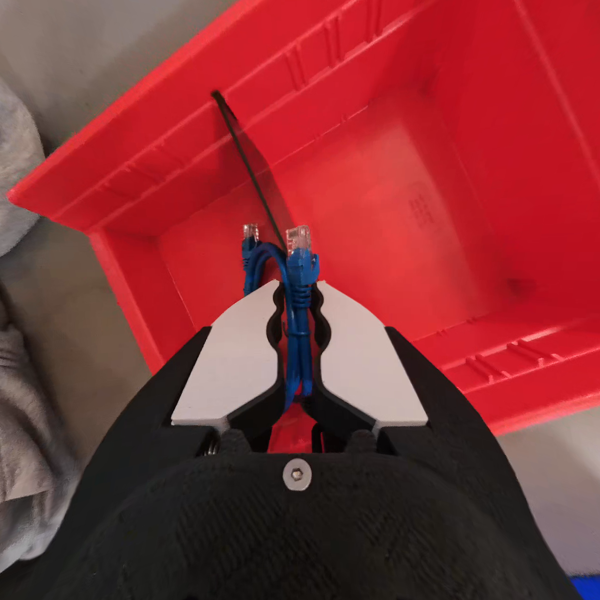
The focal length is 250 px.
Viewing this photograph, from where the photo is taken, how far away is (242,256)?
21.4 centimetres

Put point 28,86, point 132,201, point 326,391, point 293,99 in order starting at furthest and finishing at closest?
1. point 28,86
2. point 132,201
3. point 293,99
4. point 326,391

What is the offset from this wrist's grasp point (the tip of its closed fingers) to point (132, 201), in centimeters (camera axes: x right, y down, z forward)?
(-12.4, -6.6, 4.4)

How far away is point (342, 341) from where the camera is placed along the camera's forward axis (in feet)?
0.290

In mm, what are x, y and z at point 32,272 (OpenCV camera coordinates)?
(-297, -31, 280)

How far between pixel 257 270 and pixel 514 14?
191 millimetres

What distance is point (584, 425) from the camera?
18.9 centimetres

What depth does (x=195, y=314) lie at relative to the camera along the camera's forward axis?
243 mm

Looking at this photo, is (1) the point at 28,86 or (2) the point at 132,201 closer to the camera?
(2) the point at 132,201

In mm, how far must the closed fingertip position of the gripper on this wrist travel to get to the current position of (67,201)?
164

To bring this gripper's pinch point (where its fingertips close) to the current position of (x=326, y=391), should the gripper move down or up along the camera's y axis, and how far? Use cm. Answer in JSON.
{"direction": "down", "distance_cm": 3.4}

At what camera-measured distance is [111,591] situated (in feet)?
0.122

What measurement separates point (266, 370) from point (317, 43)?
0.160 meters

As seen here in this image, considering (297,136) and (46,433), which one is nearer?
(297,136)

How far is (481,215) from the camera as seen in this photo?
187mm

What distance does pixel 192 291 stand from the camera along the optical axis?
0.241 meters

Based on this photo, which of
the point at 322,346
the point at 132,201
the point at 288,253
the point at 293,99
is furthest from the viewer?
the point at 132,201

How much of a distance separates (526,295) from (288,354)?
0.176 m

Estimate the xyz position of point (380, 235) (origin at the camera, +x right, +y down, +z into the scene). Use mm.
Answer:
(64, -51, 201)

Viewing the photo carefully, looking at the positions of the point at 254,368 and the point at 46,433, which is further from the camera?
the point at 46,433

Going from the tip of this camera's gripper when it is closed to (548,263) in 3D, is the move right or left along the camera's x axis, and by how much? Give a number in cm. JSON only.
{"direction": "right", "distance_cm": 14.8}

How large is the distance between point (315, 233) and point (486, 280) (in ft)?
0.445

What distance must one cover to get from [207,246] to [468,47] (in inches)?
8.72

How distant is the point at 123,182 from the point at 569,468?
38.7 cm

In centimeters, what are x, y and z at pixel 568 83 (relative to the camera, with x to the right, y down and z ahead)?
(11.2, -9.0, 10.5)

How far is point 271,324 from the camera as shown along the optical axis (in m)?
0.098

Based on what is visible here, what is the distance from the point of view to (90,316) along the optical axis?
0.270 metres
